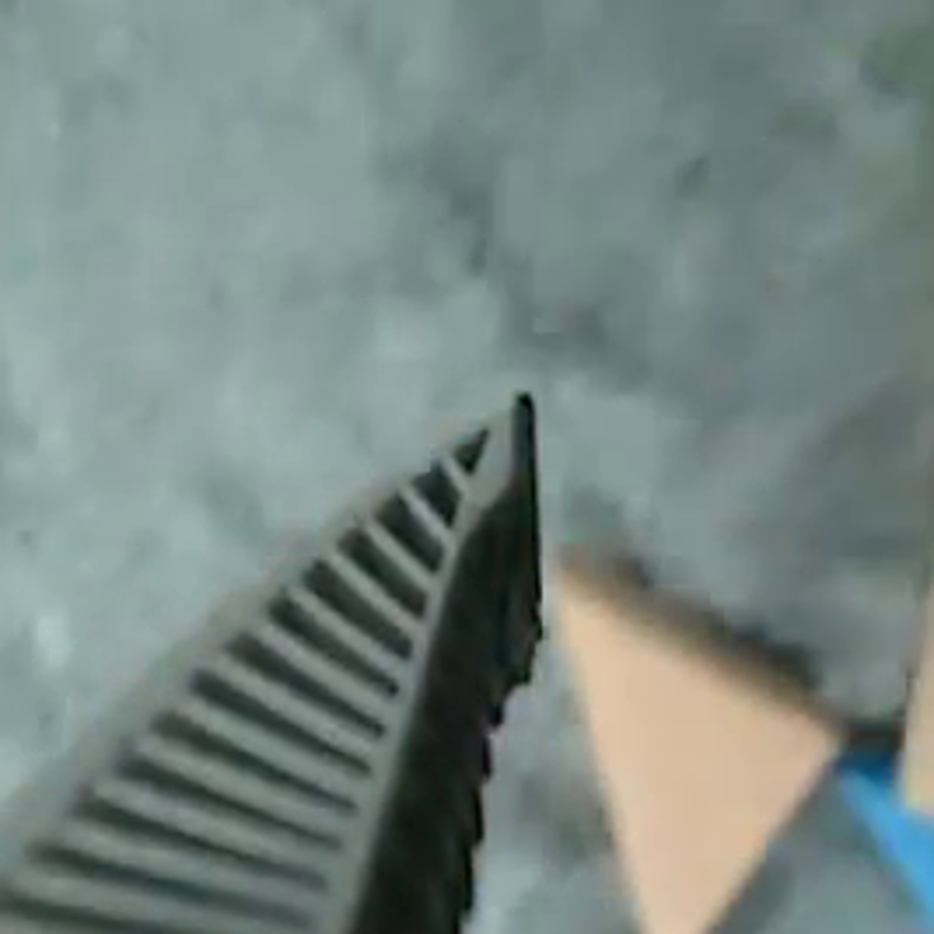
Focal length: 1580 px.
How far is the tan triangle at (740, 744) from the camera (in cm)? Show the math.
Physical size ≈ 2.3 cm
Endpoints: (604, 781), (824, 722)
Size in the image = sqrt((824 - 604)^2 + (781 - 722)^2) = 228 px
Depth = focal length * physical size / size in the image = 1580 * 2.3 / 228 = 15.9 cm
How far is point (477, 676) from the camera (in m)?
0.104
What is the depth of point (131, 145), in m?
0.170
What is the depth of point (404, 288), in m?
0.168
